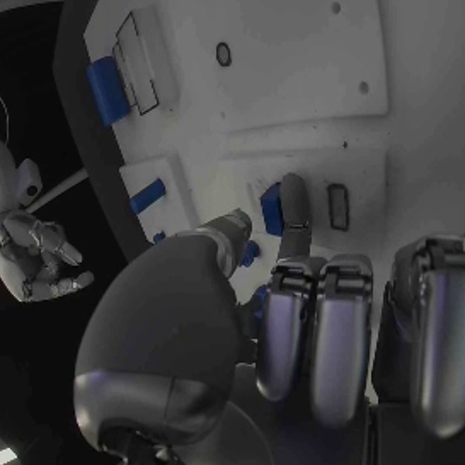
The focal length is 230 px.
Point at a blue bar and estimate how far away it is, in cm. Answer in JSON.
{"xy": [154, 191], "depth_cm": 23.5}
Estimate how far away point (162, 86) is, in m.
0.168
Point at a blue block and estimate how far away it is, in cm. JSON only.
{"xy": [103, 75], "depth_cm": 20.2}
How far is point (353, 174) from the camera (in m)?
0.112
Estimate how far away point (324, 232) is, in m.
0.143
